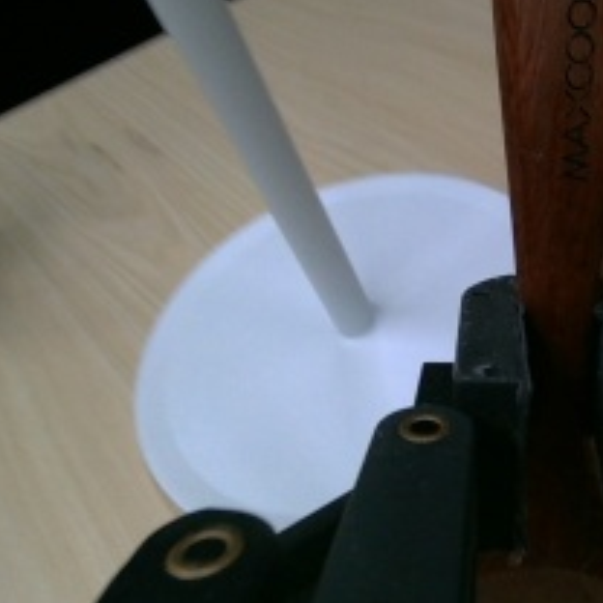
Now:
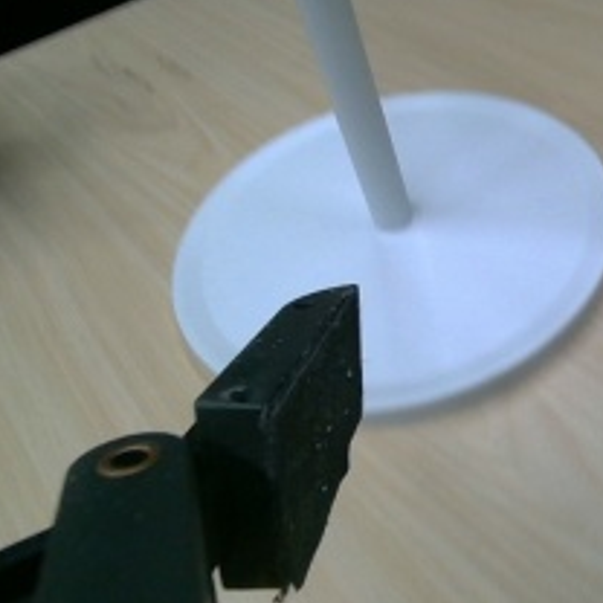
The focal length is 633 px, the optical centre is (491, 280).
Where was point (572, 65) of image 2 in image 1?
hidden
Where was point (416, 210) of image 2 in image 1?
[378, 311]
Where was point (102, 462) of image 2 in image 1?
on the gripper
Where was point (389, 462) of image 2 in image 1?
hidden
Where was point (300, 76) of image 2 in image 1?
hidden
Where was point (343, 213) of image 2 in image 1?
[306, 315]
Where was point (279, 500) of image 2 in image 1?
on the gripper
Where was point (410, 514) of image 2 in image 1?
out of view
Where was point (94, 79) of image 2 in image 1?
[62, 157]
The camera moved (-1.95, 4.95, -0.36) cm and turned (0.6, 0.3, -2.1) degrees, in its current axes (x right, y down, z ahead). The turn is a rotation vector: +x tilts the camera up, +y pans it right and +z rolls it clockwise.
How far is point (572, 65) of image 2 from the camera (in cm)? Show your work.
Match in image 1: hidden, so can't triangulate
Depth: about 39.2 cm
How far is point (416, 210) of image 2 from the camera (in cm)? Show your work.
Match in image 1: (378, 311)
Lens distortion: small
Corrected for the turn = (378, 311) rotated by (-0.6, -0.3, 2.1) degrees = (373, 313)
Shift in y = 313 - 210 = 103 px
Pixels from centre = 313 - 280 = 33 px
Depth = (focal length * move down - pixels from centre * move ahead) / shift = (633 * 4.95 - 33 * (-0.36)) / 103 = (3133.35 - (-11.88)) / 103 = 3145.23 / 103 = 30.5 cm
